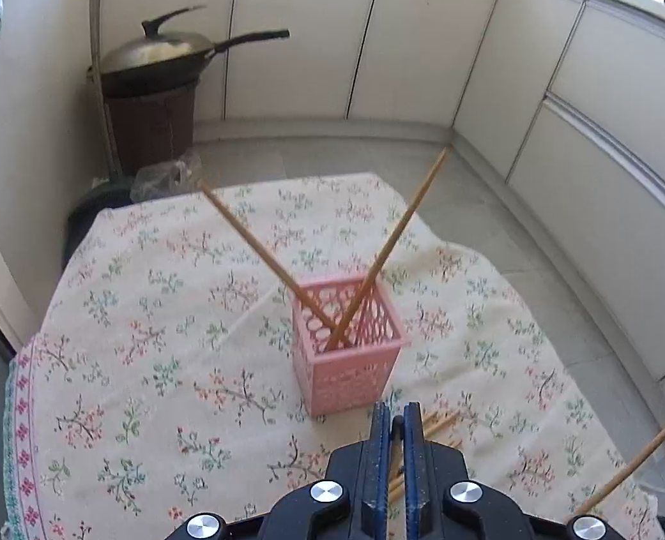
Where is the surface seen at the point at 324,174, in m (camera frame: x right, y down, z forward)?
(-0.028, -0.284, 1.153)

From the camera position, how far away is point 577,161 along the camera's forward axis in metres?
0.816

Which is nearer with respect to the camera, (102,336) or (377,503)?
(377,503)

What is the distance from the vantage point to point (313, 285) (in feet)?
1.036

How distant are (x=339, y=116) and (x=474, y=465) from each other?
118.8 cm

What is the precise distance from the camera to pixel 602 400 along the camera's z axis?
2.187 feet

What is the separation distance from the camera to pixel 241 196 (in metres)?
0.541

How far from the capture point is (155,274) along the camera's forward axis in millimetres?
430

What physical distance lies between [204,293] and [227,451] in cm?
17.7

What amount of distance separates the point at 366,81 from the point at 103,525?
1282mm

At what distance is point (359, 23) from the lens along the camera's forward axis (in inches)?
40.35

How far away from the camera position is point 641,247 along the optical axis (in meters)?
0.653

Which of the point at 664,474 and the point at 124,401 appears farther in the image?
the point at 664,474

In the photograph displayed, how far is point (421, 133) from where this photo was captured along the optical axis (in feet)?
4.506

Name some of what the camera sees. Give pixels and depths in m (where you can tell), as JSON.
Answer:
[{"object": "pink lattice holder", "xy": [347, 343]}, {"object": "wok", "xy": [170, 55], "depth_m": 0.725}, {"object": "floral tablecloth", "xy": [157, 311], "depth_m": 0.396}]

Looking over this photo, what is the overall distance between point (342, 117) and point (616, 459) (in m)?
1.232

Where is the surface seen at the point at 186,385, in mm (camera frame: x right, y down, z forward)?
(-140, 103, 340)
